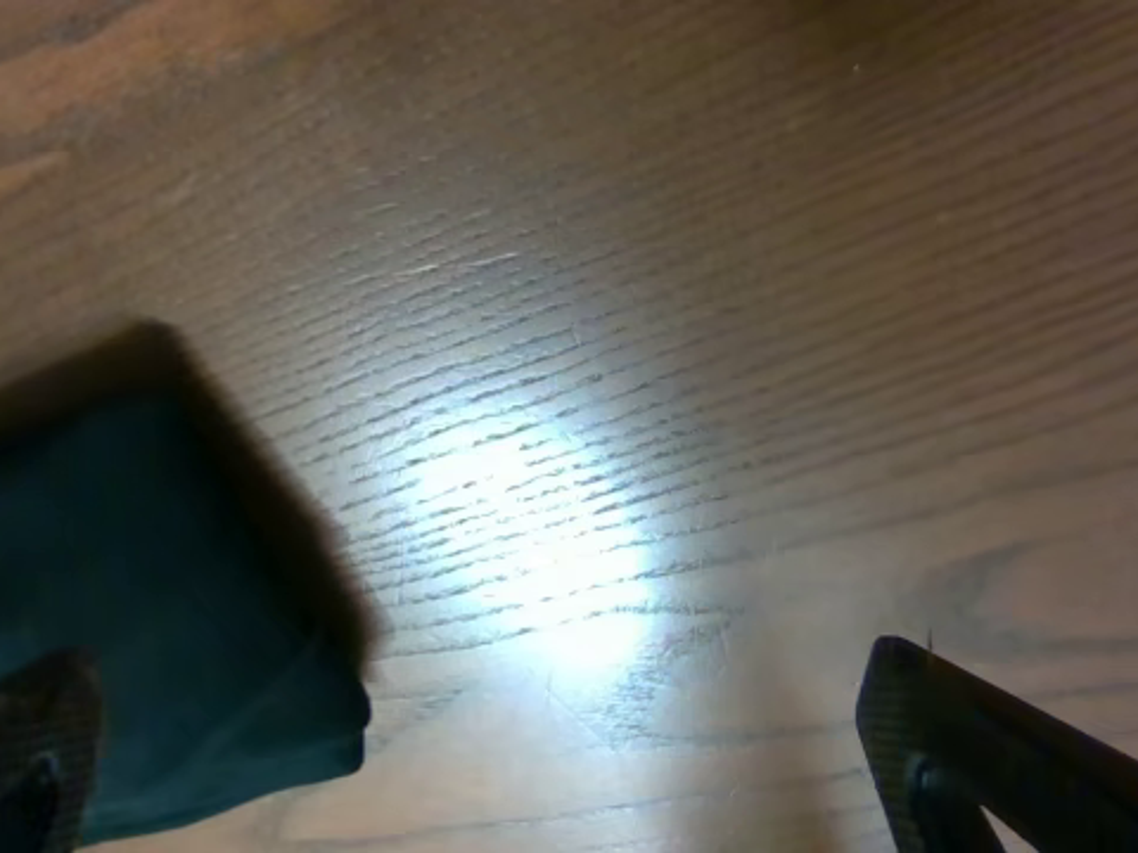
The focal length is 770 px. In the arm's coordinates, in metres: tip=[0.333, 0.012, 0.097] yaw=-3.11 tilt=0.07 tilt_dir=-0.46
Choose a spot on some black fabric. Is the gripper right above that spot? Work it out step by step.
Black fabric: pixel (79, 546)
Spot straight below the gripper: (505, 394)
Gap right in the picture ≈ -0.120 m
Gap up in the picture ≈ -0.046 m
Picture right, in the arm's axes = (cos(yaw), sin(yaw)) = (cos(-3.11), sin(-3.11)) = (-1.000, -0.032)
Picture up, in the arm's axes = (-sin(yaw), cos(yaw)) = (0.032, -1.000)
Move = gap right × picture right + gap up × picture up = -0.120 × (-1.000, -0.032) + (-0.046) × (0.032, -1.000) = (0.119, 0.050) m
Goal = tip + move = (0.333, 0.012) + (0.119, 0.050) = (0.452, 0.062) m
Length of the move = √(0.119² + 0.050²) = 0.129 m
Lined up (within 0.02 m)? 0.129 ≥ 0.02, so no
